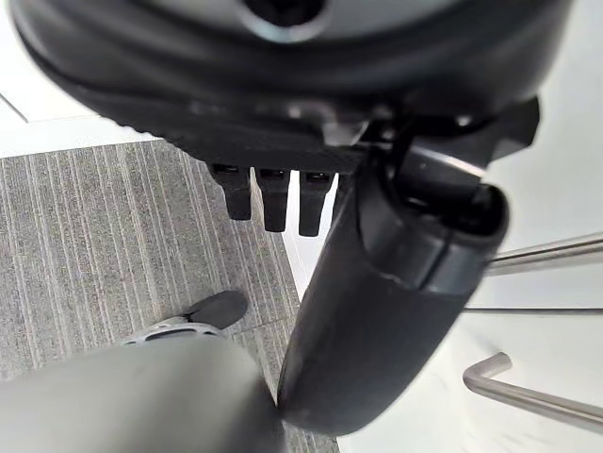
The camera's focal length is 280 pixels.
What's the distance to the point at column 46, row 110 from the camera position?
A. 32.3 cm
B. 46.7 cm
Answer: B
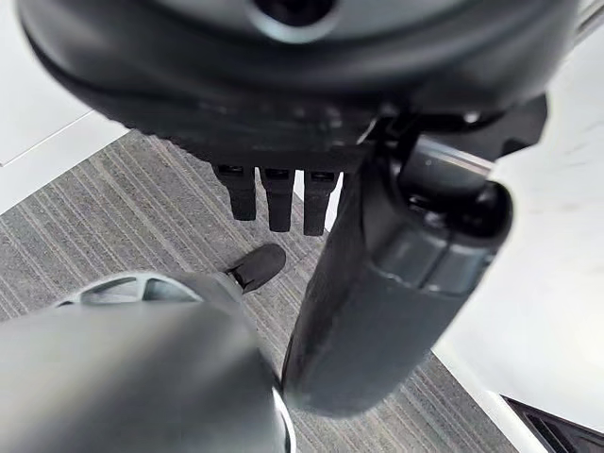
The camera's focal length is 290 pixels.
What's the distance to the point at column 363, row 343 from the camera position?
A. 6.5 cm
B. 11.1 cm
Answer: A
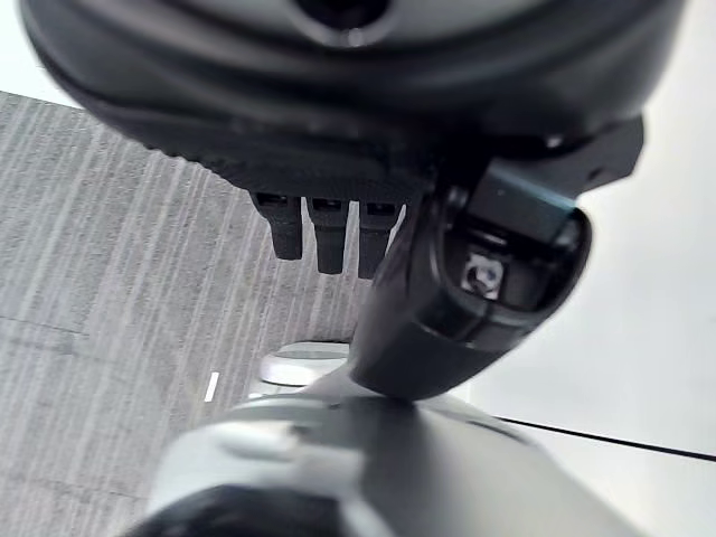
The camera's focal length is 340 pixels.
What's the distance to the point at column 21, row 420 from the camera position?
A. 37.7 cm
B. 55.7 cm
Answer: B
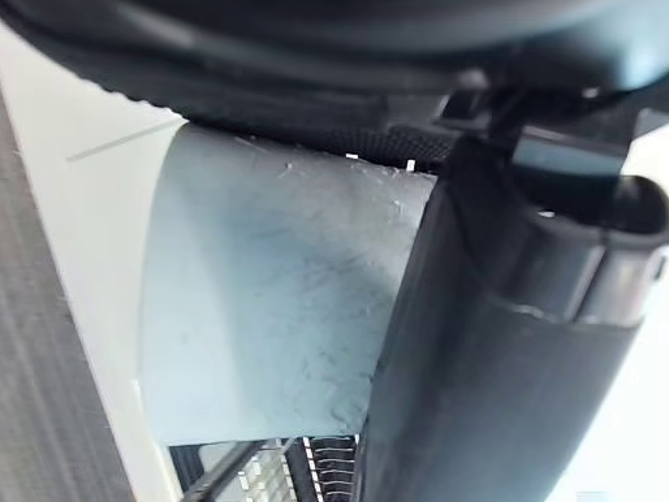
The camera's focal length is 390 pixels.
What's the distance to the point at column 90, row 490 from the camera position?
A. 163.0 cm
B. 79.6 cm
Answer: B
